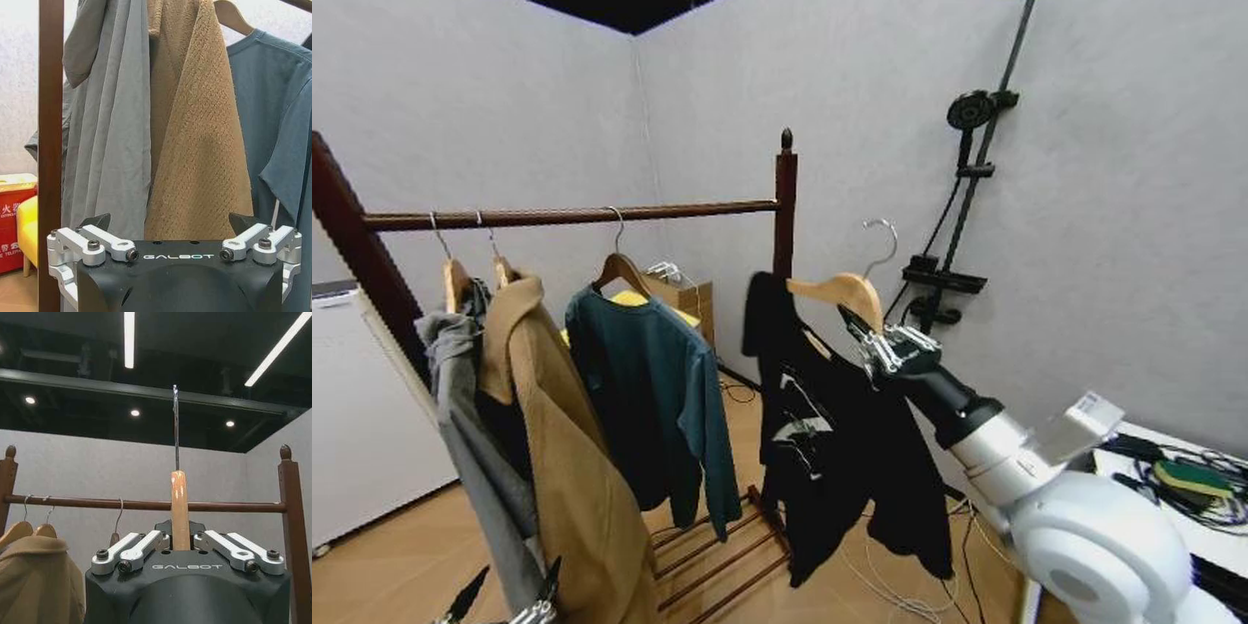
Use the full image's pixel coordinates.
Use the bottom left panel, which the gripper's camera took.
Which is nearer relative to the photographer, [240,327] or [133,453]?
[133,453]

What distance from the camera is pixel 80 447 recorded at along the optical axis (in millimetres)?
2321

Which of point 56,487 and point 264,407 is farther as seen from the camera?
point 264,407

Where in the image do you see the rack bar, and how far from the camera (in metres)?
(143,504), 0.635 metres

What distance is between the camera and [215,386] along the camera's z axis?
14.779 ft

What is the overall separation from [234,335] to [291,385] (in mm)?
1436

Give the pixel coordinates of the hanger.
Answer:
(178,507)

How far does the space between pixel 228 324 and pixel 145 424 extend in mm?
2799

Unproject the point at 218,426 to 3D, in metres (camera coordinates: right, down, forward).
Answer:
(1.295, -0.876, 5.274)

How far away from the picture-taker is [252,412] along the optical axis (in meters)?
4.405

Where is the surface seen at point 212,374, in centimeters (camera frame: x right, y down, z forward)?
(97.9, -160.7, 434.6)

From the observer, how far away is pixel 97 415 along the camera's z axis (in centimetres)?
532.3

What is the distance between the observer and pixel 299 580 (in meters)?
0.535

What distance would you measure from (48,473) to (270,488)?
6.151 ft

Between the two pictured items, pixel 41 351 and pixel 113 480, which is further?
pixel 41 351

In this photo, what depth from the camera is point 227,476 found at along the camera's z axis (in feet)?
8.073

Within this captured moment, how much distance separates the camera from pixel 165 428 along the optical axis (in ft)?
17.926

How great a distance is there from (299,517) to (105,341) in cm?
388.3

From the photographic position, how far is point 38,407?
5294 mm
